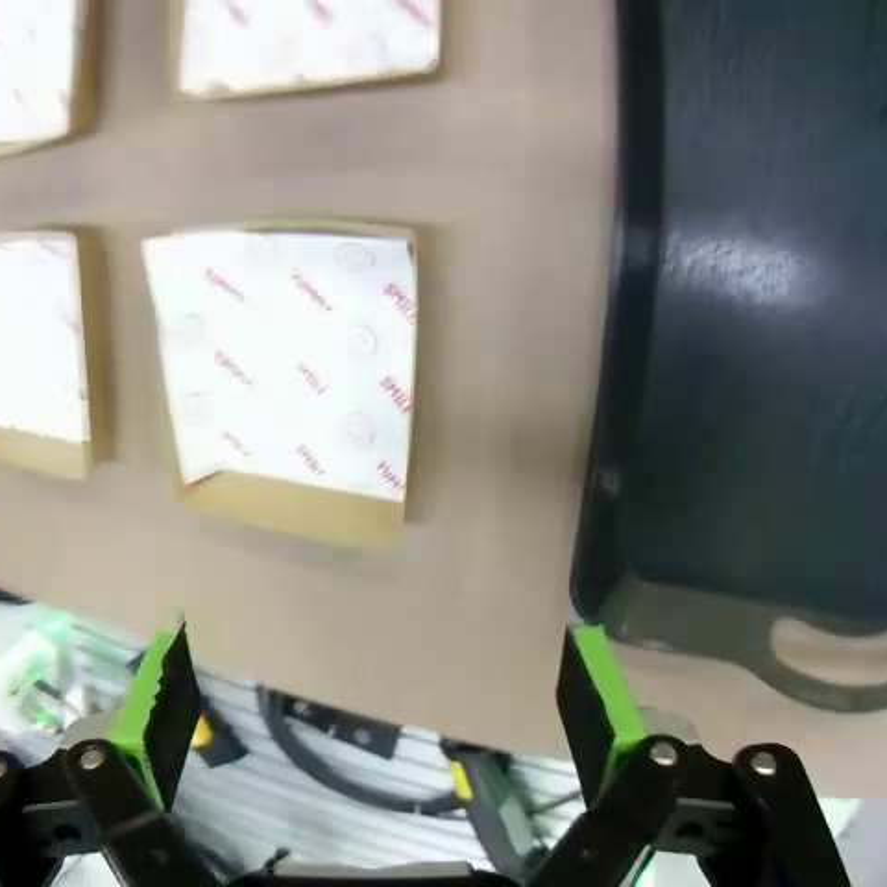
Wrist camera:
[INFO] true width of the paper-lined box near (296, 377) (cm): 12
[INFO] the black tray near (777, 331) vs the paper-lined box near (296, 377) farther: paper-lined box
